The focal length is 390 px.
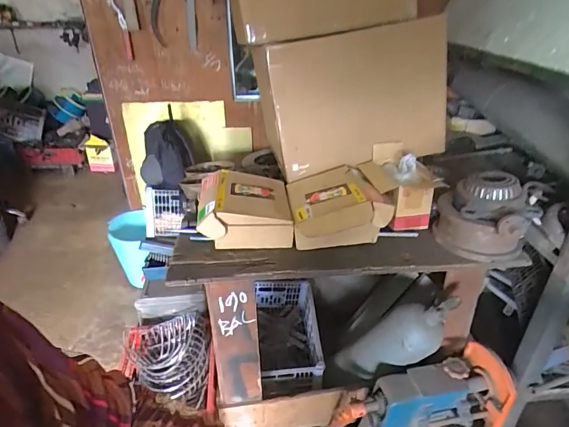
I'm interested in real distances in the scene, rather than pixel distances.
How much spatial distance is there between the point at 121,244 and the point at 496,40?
171.7 centimetres

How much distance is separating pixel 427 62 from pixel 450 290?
73.3 cm

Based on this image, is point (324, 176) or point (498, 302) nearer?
point (324, 176)

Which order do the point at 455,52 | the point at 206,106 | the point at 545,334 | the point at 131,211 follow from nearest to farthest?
the point at 545,334
the point at 455,52
the point at 206,106
the point at 131,211

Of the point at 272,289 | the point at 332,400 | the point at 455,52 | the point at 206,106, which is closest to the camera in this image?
the point at 332,400

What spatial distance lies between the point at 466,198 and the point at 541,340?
0.426m

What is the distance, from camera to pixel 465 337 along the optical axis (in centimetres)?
116.6

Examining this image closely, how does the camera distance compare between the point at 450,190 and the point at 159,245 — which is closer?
the point at 450,190

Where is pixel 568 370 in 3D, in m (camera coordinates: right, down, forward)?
(0.794, 0.439, 1.081)

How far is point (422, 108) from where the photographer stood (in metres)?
1.387

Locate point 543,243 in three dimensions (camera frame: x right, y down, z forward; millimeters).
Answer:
(694, 80, 1036)

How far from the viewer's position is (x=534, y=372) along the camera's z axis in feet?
3.466

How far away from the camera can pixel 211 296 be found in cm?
99.0

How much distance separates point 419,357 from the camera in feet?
3.576

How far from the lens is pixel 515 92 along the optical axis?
54.09 inches

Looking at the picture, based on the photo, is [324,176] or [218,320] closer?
[218,320]

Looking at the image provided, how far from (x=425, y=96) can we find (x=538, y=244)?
0.621 meters

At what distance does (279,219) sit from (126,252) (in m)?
1.155

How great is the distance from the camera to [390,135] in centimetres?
144.5

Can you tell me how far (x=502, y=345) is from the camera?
1.279 m

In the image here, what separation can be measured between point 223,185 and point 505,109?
1.103 metres

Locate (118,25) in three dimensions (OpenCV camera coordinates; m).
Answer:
(-0.601, -0.677, 1.399)

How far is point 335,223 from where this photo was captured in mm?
960
